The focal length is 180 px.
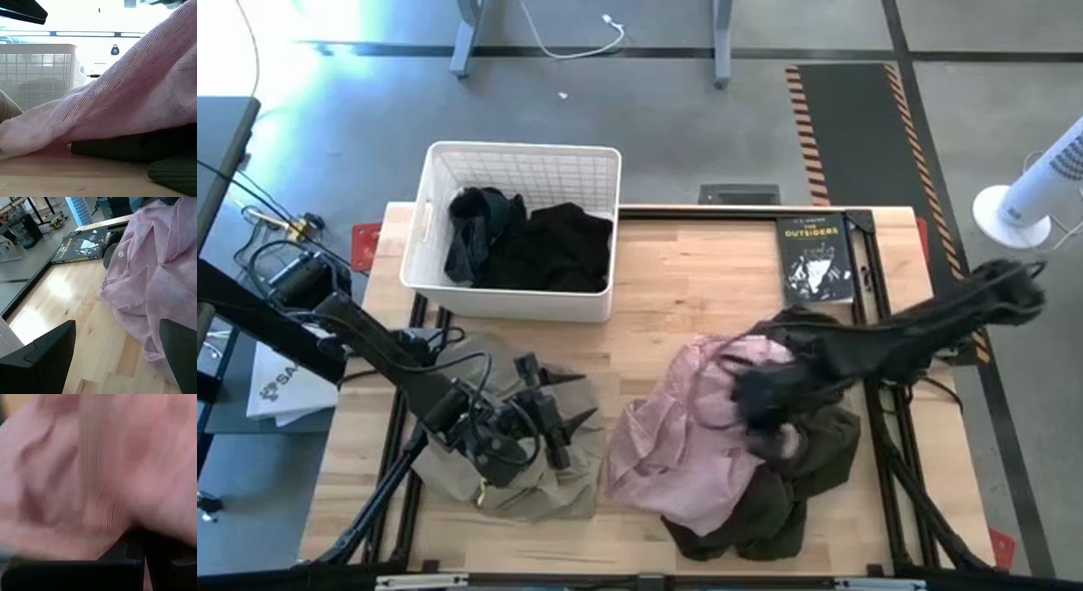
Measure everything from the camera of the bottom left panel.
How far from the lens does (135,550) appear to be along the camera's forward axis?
0.064 m

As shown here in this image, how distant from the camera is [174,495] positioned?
0.251 ft

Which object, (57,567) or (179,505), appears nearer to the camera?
(57,567)

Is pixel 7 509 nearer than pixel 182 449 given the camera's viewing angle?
No

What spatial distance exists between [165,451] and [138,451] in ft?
0.045

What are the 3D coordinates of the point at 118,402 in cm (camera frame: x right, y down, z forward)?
(1.0, -4.5, 8.9)

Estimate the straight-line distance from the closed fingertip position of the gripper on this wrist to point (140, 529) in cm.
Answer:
2.5

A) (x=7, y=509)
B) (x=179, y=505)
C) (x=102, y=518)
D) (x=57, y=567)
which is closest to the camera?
(x=57, y=567)

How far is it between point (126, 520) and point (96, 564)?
0.055m

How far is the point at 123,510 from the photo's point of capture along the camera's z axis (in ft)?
0.288

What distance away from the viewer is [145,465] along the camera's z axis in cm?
8.8

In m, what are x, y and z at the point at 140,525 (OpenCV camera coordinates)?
(0.020, 0.016, 0.084)

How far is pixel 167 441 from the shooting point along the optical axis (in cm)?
8.7

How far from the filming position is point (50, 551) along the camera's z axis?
0.104 metres

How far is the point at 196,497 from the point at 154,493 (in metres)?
0.019

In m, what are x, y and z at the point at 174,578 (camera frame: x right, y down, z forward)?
(0.023, 0.027, 0.051)

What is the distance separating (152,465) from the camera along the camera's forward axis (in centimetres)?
8.6

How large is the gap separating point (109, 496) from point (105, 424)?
1.43 inches

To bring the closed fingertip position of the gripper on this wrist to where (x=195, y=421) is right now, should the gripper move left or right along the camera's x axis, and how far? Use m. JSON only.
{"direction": "right", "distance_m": 0.024}

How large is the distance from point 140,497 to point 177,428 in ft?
0.141

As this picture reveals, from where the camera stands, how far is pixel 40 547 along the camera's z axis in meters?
0.107

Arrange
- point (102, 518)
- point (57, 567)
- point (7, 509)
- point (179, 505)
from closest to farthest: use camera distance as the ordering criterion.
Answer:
point (57, 567), point (179, 505), point (102, 518), point (7, 509)

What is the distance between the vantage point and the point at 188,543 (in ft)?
0.226

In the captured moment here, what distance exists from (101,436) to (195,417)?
0.171 ft

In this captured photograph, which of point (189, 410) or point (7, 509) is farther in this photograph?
point (7, 509)

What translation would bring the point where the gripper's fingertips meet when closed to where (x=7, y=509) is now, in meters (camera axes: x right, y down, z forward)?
(-0.085, -0.008, 0.016)
